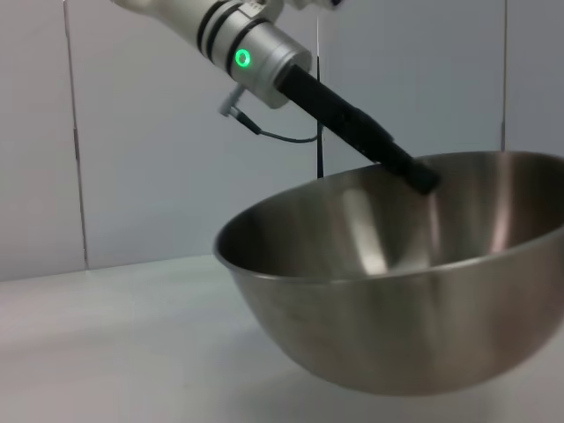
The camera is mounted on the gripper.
point 104,211/point 475,143 farther from lens ... Point 104,211
true distance point 149,136 to point 28,38 ... 210 millimeters
depth order point 531,122 vs point 78,54 - farther ... Point 78,54
Euclidean distance point 531,122 to point 215,175 ... 503 millimeters
viewer distance to point 28,38 ... 744 millimeters
measured depth of point 215,175 ... 908 millimeters
